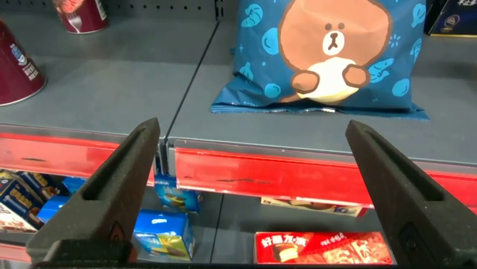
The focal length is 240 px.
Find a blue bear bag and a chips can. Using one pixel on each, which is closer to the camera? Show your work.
Blue bear bag: at (326, 51), depth ≈ 19.9 cm
Chips can: at (82, 13), depth ≈ 35.5 cm
Comparison: 19.9 < 35.5
Closer to the camera: blue bear bag
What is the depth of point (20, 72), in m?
0.262
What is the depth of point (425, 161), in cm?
20.4
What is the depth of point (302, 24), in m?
0.193
